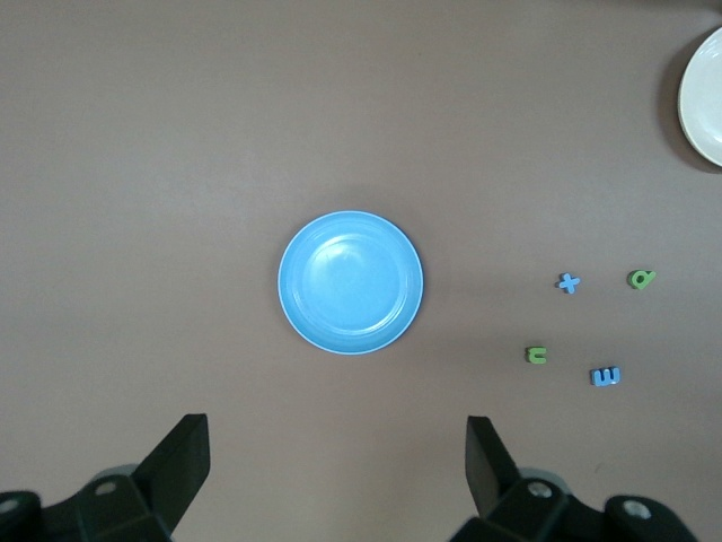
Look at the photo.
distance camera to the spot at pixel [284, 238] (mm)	624
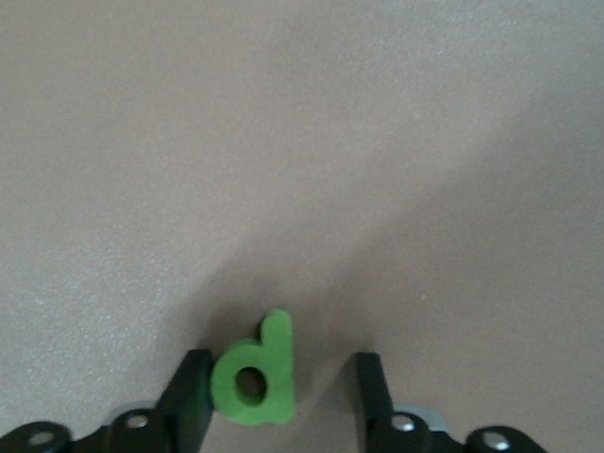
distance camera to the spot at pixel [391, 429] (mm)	116
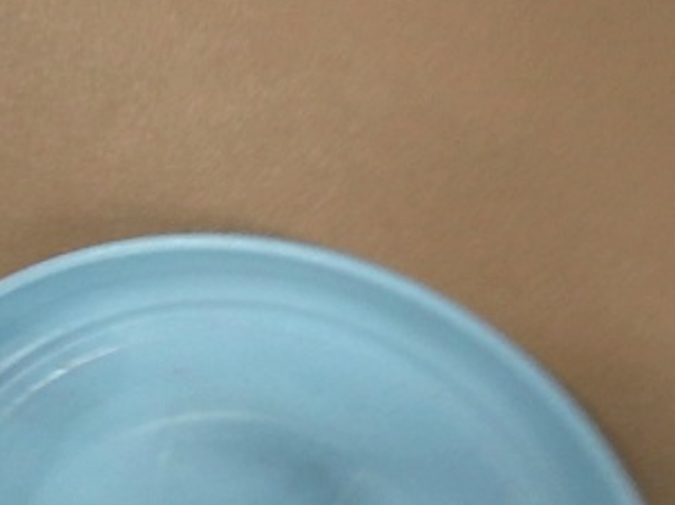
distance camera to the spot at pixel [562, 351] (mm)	198
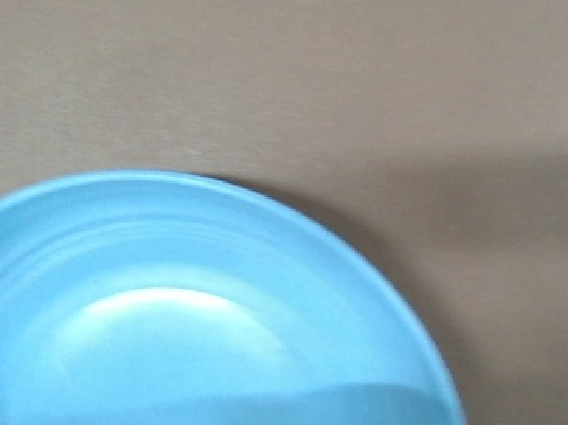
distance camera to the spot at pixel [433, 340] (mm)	196
